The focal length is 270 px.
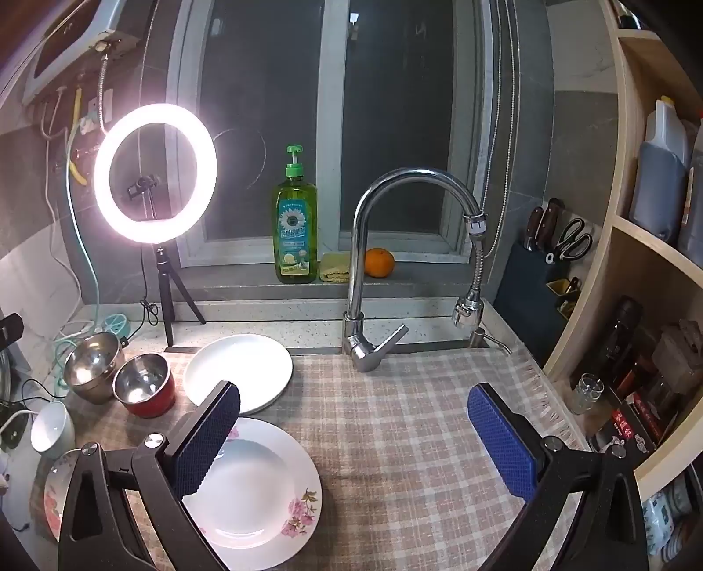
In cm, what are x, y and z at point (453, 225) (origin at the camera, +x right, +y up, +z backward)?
(28.4, 22.6, -71.1)

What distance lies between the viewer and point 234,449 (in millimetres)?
288

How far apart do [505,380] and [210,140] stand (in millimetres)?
652

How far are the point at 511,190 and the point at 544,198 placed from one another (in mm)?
106

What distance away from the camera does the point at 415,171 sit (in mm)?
312

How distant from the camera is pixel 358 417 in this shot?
363 mm

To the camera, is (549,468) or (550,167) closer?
(549,468)

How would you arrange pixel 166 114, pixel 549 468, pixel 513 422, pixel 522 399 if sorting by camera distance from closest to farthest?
pixel 549 468 < pixel 513 422 < pixel 166 114 < pixel 522 399

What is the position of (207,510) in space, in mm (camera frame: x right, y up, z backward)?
(-172, -242, -217)

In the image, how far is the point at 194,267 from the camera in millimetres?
631

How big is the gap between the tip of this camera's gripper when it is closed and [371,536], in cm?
24.1

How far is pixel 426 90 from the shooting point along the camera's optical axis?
500 mm

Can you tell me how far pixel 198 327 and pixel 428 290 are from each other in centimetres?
54.7

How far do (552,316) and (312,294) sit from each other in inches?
20.34

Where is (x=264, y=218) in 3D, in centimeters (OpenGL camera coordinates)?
(-22.0, 21.7, -62.8)

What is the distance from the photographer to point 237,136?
0.510 meters

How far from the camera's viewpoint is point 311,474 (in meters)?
0.264

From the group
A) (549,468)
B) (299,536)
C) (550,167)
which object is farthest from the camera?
(550,167)

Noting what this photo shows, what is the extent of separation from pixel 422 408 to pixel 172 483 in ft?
1.242

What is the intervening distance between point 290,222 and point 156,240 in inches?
10.54

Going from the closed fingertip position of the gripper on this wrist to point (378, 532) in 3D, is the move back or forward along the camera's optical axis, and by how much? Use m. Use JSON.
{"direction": "forward", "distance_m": 0.097}

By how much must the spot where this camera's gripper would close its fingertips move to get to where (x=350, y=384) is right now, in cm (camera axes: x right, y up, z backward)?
(-0.5, -8.7, -28.7)

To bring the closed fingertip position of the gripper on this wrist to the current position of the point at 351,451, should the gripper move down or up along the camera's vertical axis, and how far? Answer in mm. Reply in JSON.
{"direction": "down", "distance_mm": 154}

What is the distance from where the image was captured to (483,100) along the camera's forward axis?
468 millimetres

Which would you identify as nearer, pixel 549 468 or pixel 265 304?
pixel 549 468

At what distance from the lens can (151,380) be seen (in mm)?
346

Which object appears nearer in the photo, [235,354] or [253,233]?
[235,354]
